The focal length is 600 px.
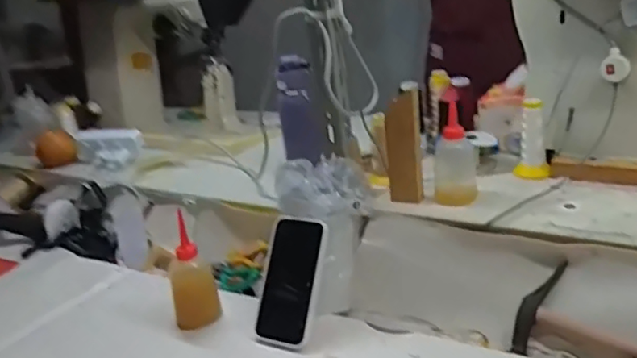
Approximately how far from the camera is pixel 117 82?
159.6cm

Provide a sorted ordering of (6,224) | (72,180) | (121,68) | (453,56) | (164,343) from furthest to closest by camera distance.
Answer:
(453,56) > (121,68) > (72,180) > (6,224) > (164,343)

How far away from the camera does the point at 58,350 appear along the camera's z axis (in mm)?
818

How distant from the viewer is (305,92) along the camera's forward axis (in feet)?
3.503

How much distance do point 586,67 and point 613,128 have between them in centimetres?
10.5

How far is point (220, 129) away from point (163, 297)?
2.201ft

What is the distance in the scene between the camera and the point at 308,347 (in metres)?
0.771

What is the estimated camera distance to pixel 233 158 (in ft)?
4.124

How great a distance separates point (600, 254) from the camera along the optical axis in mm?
749

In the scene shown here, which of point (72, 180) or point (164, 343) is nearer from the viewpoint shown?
point (164, 343)

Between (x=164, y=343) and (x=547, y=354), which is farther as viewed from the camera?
(x=164, y=343)

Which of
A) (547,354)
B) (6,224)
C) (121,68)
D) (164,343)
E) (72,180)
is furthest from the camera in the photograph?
(121,68)

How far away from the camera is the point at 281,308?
2.597ft

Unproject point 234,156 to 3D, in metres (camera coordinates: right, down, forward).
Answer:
(-0.185, -0.050, 1.304)

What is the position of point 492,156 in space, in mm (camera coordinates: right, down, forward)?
(315, -42, 1079)

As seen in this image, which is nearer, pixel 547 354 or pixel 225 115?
pixel 547 354

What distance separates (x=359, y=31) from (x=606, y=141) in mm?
1844

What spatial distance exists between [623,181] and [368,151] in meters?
0.406

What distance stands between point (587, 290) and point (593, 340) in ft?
0.198

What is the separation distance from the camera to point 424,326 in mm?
796

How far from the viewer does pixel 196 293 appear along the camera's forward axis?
84.7 cm

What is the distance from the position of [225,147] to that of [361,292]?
1.759 ft

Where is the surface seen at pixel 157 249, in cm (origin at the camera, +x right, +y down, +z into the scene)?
(-29.4, 12.9, 108.8)
